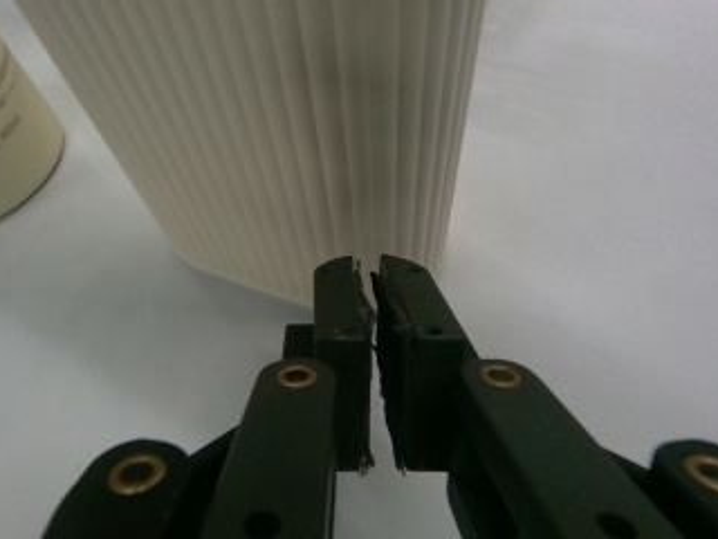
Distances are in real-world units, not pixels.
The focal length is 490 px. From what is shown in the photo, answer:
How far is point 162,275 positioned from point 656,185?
0.171 m

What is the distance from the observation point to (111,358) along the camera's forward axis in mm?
148

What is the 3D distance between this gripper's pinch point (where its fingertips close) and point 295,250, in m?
0.020

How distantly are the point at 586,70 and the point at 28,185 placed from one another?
22.9 centimetres

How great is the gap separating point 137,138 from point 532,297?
0.388ft

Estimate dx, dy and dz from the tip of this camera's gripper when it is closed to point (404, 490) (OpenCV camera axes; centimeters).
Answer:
(1.1, 5.0, 1.3)

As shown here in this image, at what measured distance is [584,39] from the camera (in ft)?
0.709

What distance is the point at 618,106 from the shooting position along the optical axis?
0.193m

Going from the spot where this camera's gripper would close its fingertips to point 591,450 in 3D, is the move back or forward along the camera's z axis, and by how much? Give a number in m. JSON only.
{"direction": "back", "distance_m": 0.054}

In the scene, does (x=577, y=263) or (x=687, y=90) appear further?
(x=687, y=90)

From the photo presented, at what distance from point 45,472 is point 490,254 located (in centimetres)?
14.8

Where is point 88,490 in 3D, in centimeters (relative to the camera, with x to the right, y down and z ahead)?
(-3.0, 2.4, 5.2)

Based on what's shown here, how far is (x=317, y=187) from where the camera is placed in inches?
3.54

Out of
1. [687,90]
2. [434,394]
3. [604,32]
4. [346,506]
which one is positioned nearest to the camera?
[434,394]

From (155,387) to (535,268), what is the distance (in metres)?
0.123

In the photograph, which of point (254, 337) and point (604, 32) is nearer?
point (254, 337)

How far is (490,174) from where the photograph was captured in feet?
0.588

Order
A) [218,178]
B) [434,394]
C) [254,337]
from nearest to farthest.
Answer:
[434,394] → [218,178] → [254,337]

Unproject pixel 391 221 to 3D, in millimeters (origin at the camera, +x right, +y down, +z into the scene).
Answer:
(6, -9, 96)

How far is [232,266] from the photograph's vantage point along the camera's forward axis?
0.152 meters

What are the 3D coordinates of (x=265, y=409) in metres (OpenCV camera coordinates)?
(-0.012, 0.018, 0.063)

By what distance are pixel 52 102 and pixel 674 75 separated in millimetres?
270

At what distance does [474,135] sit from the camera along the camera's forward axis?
18.9 centimetres

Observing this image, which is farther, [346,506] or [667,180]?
[667,180]

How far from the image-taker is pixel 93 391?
143 millimetres

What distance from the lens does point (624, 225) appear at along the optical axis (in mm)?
164

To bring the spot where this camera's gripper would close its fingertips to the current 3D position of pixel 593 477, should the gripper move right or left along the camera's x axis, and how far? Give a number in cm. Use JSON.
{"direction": "right", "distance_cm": 2.5}
